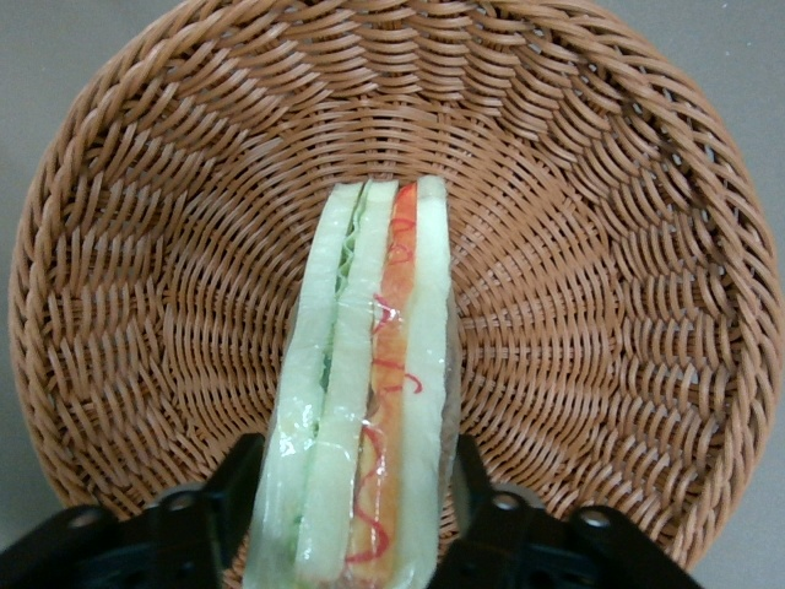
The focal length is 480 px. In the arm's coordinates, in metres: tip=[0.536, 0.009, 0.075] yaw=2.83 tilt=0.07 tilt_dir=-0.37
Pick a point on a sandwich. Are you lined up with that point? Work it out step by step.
Sandwich: at (366, 406)
Spot straight below the gripper: (360, 453)
Error right in the picture ≈ 0.005 m
Error up in the picture ≈ 0.026 m
Picture right, in the arm's axes = (cos(yaw), sin(yaw)) = (cos(2.83), sin(2.83)) = (-0.952, 0.307)
Picture up, in the arm's axes = (-sin(yaw), cos(yaw)) = (-0.307, -0.952)
Move = error right × picture right + error up × picture up = 0.005 × (-0.952, 0.307) + 0.026 × (-0.307, -0.952) = (-0.013, -0.023) m
Goal = tip + move = (0.536, 0.009) + (-0.013, -0.023) = (0.523, -0.014) m
Length of the move = √((-0.013)² + (-0.023)²) = 0.026 m
Lined up (within 0.02 m)? 0.026 ≥ 0.02, so no
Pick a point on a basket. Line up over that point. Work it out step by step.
Basket: at (589, 246)
Spot straight below the gripper: (360, 453)
Error right in the picture ≈ 0.093 m
Error up in the picture ≈ 0.066 m
Picture right, in the arm's axes = (cos(yaw), sin(yaw)) = (cos(2.83), sin(2.83)) = (-0.952, 0.307)
Picture up, in the arm's axes = (-sin(yaw), cos(yaw)) = (-0.307, -0.952)
Move = error right × picture right + error up × picture up = 0.093 × (-0.952, 0.307) + 0.066 × (-0.307, -0.952) = (-0.109, -0.034) m
Goal = tip + move = (0.536, 0.009) + (-0.109, -0.034) = (0.427, -0.025) m
Length of the move = √((-0.109)² + (-0.034)²) = 0.114 m
Already lined up (within 0.02 m)? 0.114 ≥ 0.02, so no
